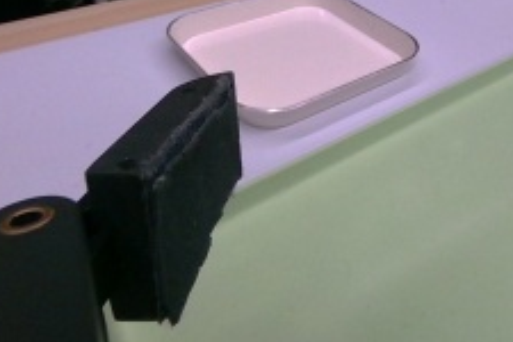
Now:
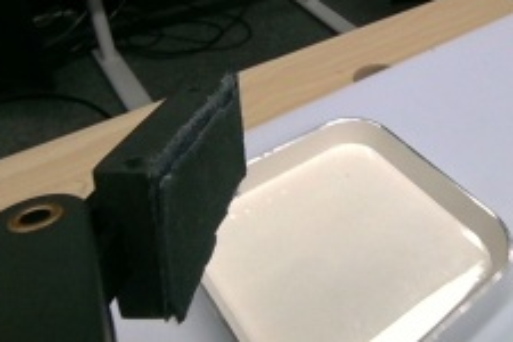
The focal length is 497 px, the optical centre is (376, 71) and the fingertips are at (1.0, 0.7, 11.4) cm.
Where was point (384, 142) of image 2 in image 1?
[333, 2]
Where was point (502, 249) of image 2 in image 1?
[411, 52]
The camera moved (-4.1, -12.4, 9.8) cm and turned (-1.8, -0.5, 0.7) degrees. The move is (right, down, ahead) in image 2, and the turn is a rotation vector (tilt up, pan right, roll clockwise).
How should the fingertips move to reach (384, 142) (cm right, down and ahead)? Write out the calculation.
In image 1: (333, 2)
Lens distortion: small
Corrected for the turn = (333, 2) rotated by (1.8, 0.5, -0.7) degrees = (336, -13)
Parallax in y = -13 - 142 = -155 px
Pixels from centre = -13 - 71 = -84 px
Depth = (focal length · move down - pixels from centre · move ahead) / parallax = (497 · (-12.4) - (-84) · 9.8) / (-155) = (-6162.8 - (-823.2)) / (-155) = -5339.6 / (-155) = 34.4 cm
Right of the camera = (x - centre x) · depth / focal length = (384 - 376) · 34.4 / 497 = 0.6 cm
Down from the camera = (y - centre y) · depth / focal length = (142 - 71) · 34.4 / 497 = 4.9 cm
From the fingertips = (right, down, depth) - fingertips = (0.6, 4.9, 34.4) - (1.0, 0.7, 11.4) = (-0.4, 4.2, 23.0) cm
Between the fingers? no
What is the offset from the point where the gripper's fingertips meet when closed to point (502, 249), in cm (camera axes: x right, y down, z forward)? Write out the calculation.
In image 1: (411, 52)
Lens distortion: small
Corrected for the turn = (411, 52) rotated by (1.8, 0.5, -0.7) degrees = (415, 36)
Parallax in y = 36 - 249 = -213 px
Pixels from centre = 36 - 71 = -35 px
Depth = (focal length · move down - pixels from centre · move ahead) / parallax = (497 · (-12.4) - (-35) · 9.8) / (-213) = (-6162.8 - (-343)) / (-213) = -5819.8 / (-213) = 27.3 cm
Right of the camera = (x - centre x) · depth / focal length = (502 - 376) · 27.3 / 497 = 6.9 cm
Down from the camera = (y - centre y) · depth / focal length = (249 - 71) · 27.3 / 497 = 9.8 cm
From the fingertips = (right, down, depth) - fingertips = (6.9, 9.8, 27.3) - (1.0, 0.7, 11.4) = (5.9, 9.1, 15.9) cm
Between the fingers? no
